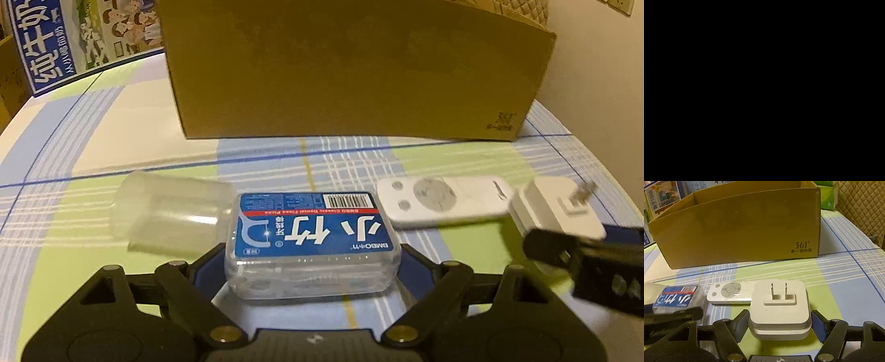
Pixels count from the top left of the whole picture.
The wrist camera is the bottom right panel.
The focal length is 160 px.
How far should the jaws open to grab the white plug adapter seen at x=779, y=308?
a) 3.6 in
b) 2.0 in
b

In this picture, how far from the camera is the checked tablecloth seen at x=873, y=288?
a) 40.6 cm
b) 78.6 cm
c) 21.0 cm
c

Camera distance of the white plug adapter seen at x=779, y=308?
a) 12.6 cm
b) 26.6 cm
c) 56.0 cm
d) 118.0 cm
a

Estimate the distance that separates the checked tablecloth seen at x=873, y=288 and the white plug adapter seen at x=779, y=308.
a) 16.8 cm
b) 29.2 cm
a

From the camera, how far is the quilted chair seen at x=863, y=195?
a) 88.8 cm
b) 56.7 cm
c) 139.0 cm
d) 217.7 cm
b

